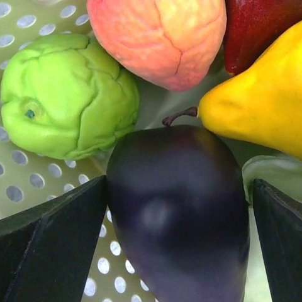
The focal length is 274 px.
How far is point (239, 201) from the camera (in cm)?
12.9
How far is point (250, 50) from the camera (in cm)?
13.1
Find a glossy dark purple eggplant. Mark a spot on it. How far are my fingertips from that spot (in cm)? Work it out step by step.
Where the fingertips would meet: at (178, 184), depth ≈ 14.9 cm
Glossy dark purple eggplant: at (175, 208), depth ≈ 11.6 cm
Ahead = object depth − fingertip depth = 11.6 − 14.9 = -3.3 cm
Right of the fingertips ≈ 0.0 cm
Down from the fingertips ≈ 0.6 cm
Straight-line distance = √(ahead² + right² + down²) = √((-3.3)² + 0.0² + 0.6²) = 3.4 cm
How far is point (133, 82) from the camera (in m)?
0.140
